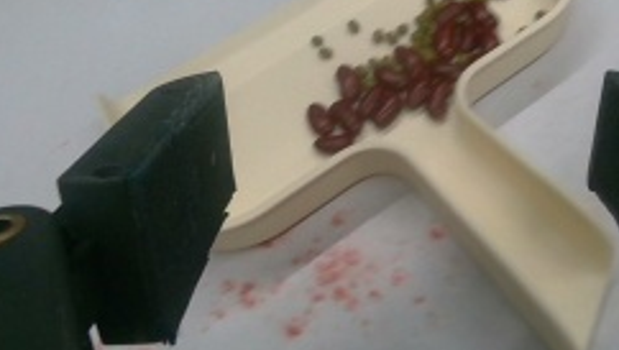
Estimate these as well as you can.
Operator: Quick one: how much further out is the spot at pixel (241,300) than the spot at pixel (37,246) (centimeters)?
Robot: Approximately 10.5 centimetres.
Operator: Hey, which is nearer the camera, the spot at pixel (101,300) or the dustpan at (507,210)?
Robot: The spot at pixel (101,300).
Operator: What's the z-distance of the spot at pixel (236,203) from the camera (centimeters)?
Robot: Approximately 19.9 centimetres.
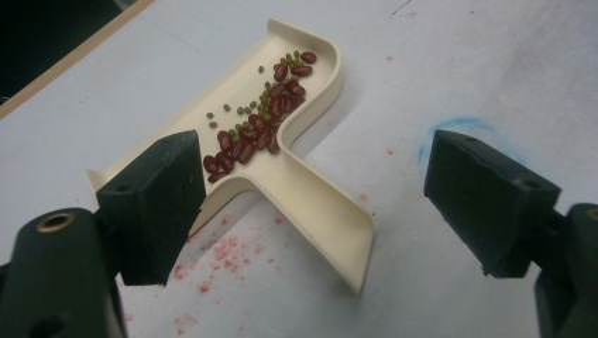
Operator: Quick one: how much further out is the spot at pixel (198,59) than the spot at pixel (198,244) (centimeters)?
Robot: Approximately 9.8 centimetres.
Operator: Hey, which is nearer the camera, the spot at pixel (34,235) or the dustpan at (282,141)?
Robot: The spot at pixel (34,235).
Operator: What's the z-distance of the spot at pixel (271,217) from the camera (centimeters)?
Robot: Approximately 16.5 centimetres.
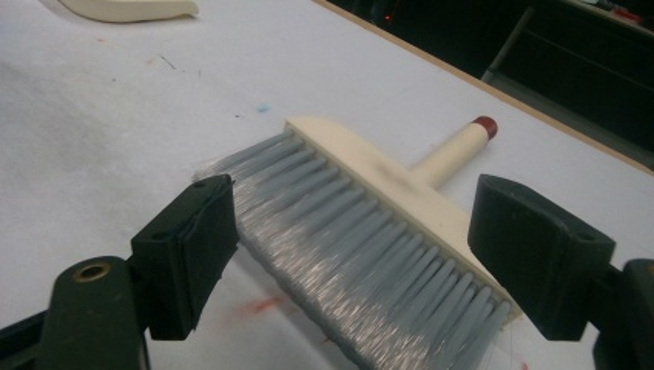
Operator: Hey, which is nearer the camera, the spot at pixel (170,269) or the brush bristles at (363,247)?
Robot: The spot at pixel (170,269).
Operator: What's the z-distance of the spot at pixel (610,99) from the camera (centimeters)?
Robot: Approximately 133.1 centimetres.
